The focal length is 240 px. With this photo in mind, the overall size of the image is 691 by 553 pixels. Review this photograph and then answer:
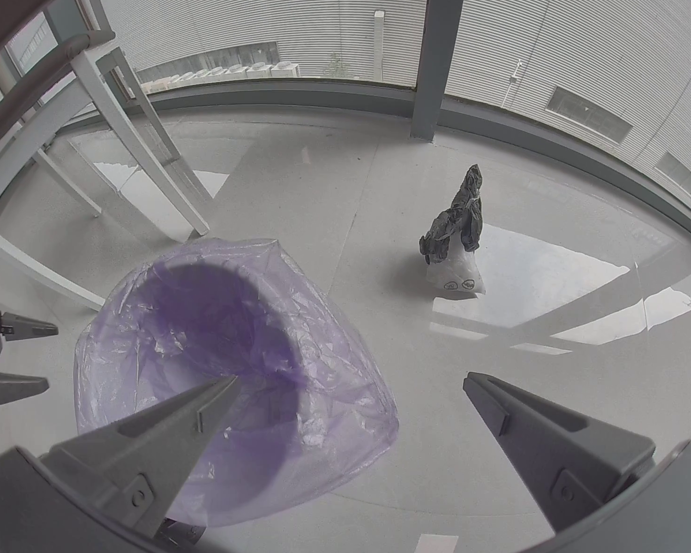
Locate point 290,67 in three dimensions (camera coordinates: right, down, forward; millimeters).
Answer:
(-181, -669, 614)

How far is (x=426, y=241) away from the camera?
379 mm

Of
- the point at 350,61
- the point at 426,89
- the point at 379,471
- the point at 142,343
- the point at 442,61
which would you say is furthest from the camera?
the point at 350,61

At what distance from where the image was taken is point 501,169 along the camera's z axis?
20.56 inches

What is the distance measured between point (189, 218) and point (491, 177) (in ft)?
2.30

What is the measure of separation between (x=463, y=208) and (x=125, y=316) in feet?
1.45

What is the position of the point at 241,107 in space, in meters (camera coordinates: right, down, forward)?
(-0.374, -0.591, 0.705)

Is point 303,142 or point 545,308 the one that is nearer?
point 545,308

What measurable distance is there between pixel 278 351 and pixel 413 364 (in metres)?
0.28

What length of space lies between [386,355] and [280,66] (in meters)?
0.89

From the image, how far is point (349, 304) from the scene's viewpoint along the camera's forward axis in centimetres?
43.0

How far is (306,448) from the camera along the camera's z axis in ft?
0.49

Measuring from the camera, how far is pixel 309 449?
0.15 metres

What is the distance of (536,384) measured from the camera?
1.154 feet

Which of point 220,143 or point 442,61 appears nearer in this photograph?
point 442,61

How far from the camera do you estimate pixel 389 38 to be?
468 mm

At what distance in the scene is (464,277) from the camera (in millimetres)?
382

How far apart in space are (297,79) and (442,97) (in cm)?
48.8

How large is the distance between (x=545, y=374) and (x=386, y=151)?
1.984ft

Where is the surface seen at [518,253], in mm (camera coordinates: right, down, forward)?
(359, -41, 438)

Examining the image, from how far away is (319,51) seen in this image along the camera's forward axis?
1.799 ft

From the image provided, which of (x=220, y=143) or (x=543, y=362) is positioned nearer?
(x=543, y=362)

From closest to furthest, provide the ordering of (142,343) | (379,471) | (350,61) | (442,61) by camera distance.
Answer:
(142,343) → (379,471) → (442,61) → (350,61)
